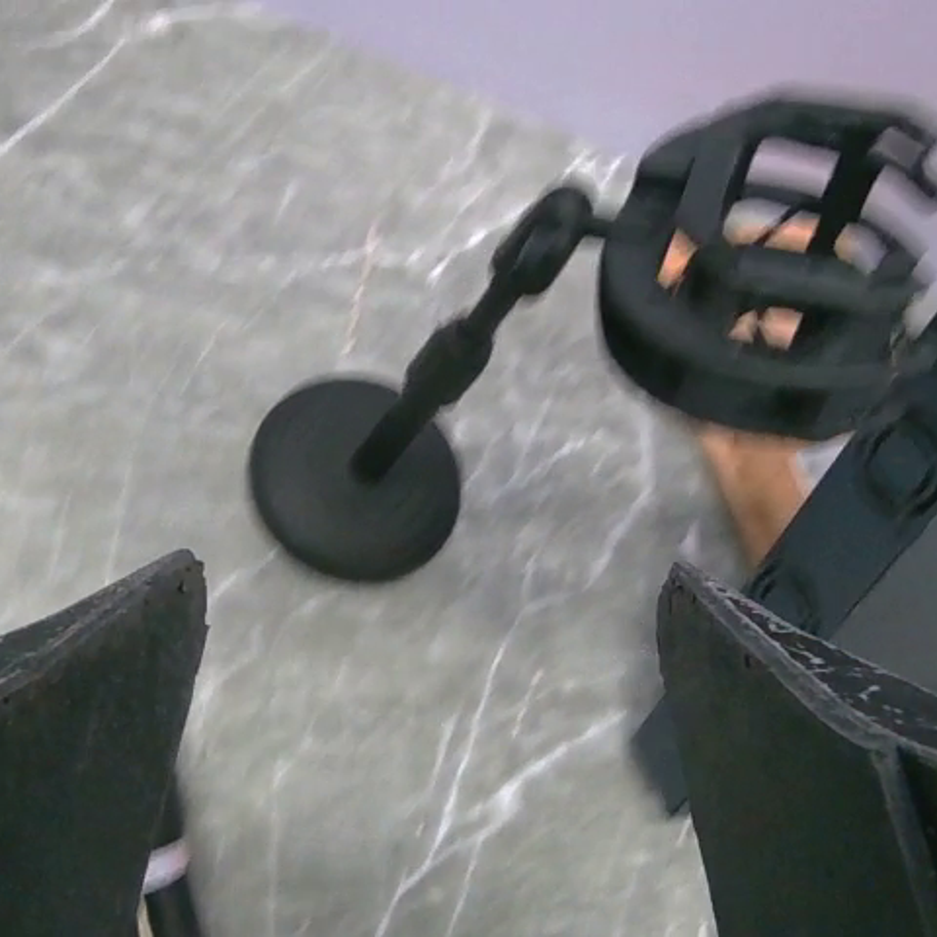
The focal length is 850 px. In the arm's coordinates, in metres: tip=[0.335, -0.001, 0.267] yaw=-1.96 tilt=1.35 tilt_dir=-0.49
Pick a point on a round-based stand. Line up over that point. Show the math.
Round-based stand: pixel (362, 528)
Spot straight below the gripper: (218, 747)
Error right in the image ≈ 0.053 m
Error up in the image ≈ 0.104 m
Image right, in the arm's axes = (cos(yaw), sin(yaw)) = (cos(-1.96), sin(-1.96)) = (-0.379, -0.925)
Image up, in the arm's axes = (-sin(yaw), cos(yaw)) = (0.925, -0.379)
Move = error right * image right + error up * image up = 0.053 * (-0.379, -0.925) + 0.104 * (0.925, -0.379) = (0.076, -0.088) m
Target = tip + move = (0.335, -0.001) + (0.076, -0.088) = (0.411, -0.089) m
Length of the move = sqrt(0.076^2 + (-0.088)^2) = 0.116 m
Lined up to begin with (within 0.02 m)? 0.116 >= 0.02, so no
